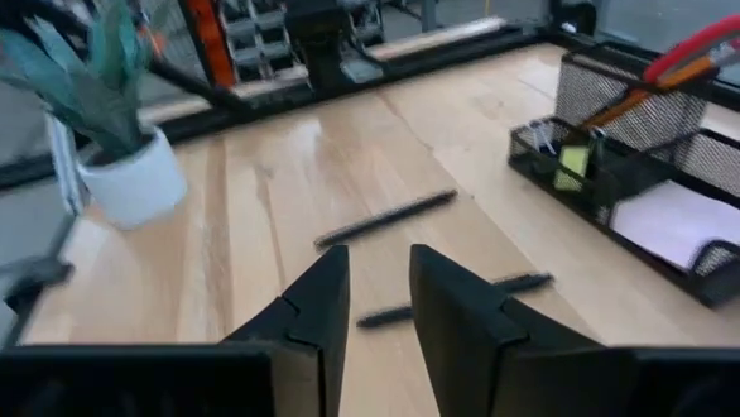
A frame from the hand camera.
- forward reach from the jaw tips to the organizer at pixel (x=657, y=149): 0.218 m
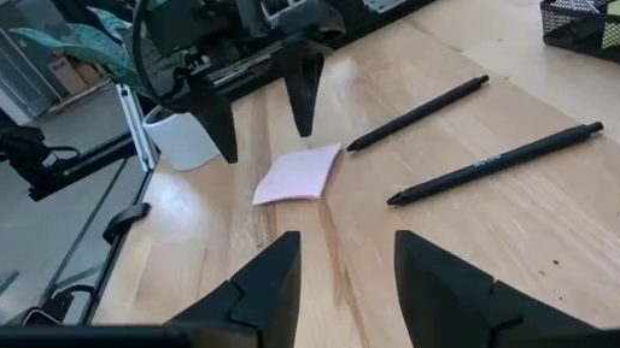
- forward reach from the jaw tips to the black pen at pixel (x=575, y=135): 0.153 m
